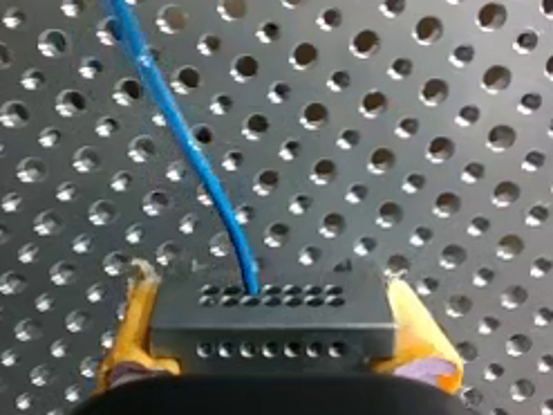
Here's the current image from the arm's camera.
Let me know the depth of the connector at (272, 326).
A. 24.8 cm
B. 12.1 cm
B
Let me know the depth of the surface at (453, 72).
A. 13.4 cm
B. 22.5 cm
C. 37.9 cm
B
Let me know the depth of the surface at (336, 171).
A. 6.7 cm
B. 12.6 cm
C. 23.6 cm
C
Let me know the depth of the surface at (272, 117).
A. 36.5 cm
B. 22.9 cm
B
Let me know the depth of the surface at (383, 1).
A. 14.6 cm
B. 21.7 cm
B
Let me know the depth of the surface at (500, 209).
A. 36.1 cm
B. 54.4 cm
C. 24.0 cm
C
